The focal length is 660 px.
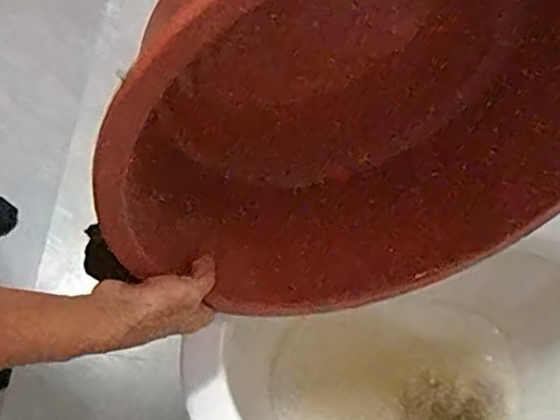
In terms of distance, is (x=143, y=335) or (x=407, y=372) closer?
(x=143, y=335)

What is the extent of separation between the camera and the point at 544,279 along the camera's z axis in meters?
0.782

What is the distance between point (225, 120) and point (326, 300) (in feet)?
0.647

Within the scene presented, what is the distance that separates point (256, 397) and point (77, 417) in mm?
398

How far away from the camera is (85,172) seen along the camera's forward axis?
1041 millimetres

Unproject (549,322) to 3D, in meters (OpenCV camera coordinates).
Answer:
(0.299, 0.124, 0.776)

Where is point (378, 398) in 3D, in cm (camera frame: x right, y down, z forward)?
(10.8, 20.8, 76.4)

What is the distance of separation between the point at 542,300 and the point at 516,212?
27.7 centimetres

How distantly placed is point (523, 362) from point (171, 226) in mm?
488

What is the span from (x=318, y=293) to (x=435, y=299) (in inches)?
10.90

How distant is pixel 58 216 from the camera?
1.009 metres

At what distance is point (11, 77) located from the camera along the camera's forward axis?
1.258m

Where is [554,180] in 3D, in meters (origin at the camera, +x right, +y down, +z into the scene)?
(0.209, -0.023, 0.524)

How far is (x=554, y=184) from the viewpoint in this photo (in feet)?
1.727

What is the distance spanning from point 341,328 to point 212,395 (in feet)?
0.793

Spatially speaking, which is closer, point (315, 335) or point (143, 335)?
point (143, 335)

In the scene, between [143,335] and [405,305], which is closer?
[143,335]

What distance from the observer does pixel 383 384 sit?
2.531 feet

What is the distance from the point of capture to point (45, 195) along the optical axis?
1147 mm

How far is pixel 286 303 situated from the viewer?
563 millimetres

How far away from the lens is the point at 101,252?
504 millimetres
